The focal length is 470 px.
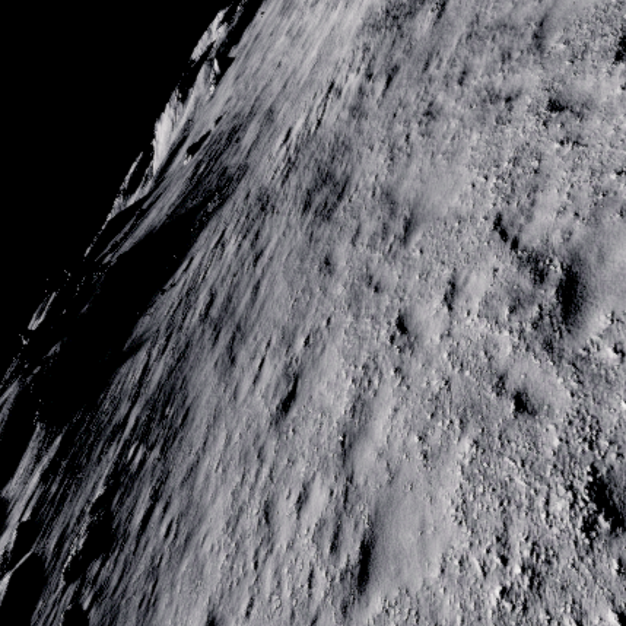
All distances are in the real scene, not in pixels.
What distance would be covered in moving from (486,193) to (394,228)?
7.40ft

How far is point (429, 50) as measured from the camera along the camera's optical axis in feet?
40.4

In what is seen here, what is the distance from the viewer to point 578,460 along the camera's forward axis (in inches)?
175

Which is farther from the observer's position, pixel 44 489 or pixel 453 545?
pixel 44 489

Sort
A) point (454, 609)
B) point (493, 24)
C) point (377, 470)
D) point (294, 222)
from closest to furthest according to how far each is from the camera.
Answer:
point (454, 609) → point (377, 470) → point (493, 24) → point (294, 222)

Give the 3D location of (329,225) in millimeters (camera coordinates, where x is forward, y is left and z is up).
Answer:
(12374, -433, 2338)

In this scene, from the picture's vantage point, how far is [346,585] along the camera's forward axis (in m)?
6.10

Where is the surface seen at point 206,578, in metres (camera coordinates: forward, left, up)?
(9.00, 2.03, -5.06)

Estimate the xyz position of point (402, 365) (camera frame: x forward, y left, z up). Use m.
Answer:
(7.26, -1.39, -0.81)

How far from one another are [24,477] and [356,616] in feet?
86.9

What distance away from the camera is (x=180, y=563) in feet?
33.2

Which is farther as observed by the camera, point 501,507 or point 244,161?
point 244,161

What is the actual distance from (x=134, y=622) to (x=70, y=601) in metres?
4.63

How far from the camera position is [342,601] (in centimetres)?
604

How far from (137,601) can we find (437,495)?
868 centimetres

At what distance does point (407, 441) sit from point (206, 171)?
34371 mm

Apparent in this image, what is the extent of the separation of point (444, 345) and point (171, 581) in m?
7.92

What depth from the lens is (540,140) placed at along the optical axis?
7.04 metres

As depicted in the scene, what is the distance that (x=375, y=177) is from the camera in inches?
449

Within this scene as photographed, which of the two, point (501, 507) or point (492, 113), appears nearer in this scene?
point (501, 507)

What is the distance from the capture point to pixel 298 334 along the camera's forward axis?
1071 centimetres

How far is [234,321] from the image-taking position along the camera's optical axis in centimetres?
1461

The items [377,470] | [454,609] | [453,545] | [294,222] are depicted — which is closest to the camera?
[454,609]
